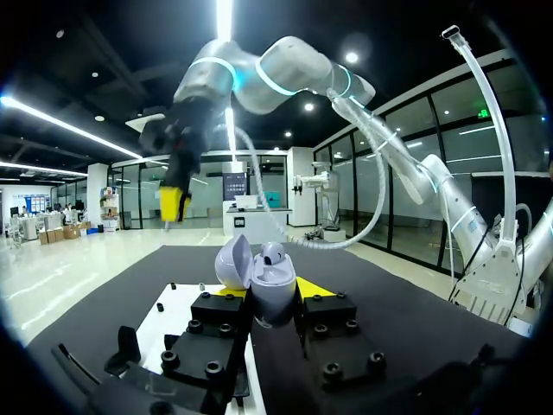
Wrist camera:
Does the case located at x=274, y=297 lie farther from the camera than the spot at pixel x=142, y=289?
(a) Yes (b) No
(b) No
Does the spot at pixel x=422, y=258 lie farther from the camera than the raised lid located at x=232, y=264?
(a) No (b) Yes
(b) Yes
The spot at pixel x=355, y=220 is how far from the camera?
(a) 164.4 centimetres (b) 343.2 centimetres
(b) 343.2 centimetres
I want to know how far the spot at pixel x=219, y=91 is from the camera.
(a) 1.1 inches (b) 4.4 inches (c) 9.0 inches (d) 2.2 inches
(c) 9.0 inches
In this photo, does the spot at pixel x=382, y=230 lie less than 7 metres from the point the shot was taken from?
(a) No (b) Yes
(b) Yes
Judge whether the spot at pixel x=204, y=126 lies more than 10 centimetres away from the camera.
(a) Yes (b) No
(a) Yes
